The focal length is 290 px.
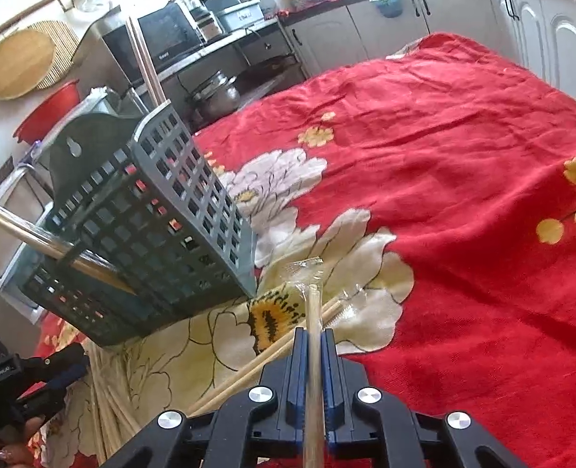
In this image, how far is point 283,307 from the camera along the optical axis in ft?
0.506

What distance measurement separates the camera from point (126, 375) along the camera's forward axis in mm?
178

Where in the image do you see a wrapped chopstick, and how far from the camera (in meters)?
[315, 301], 0.132 meters

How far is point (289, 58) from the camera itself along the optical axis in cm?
150.7

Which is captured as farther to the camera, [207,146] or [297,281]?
[207,146]

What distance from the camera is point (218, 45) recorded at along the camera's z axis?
43.89 inches

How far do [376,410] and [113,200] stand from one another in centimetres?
14.3

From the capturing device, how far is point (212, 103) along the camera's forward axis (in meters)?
1.202

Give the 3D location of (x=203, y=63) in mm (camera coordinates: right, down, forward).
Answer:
(-530, -1056, 1514)

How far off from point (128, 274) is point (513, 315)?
0.685ft

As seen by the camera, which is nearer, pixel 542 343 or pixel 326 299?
pixel 542 343

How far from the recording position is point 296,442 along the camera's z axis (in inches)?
2.32

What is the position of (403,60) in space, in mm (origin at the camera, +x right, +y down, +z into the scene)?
(164, -268, 357)

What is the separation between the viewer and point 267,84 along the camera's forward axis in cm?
147.0

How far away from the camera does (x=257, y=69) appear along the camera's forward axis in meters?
1.566

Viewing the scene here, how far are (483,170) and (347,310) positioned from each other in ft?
0.405

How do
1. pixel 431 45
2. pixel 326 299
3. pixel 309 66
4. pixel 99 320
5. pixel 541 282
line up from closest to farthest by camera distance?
pixel 541 282 < pixel 326 299 < pixel 99 320 < pixel 431 45 < pixel 309 66

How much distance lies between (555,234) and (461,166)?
0.077m
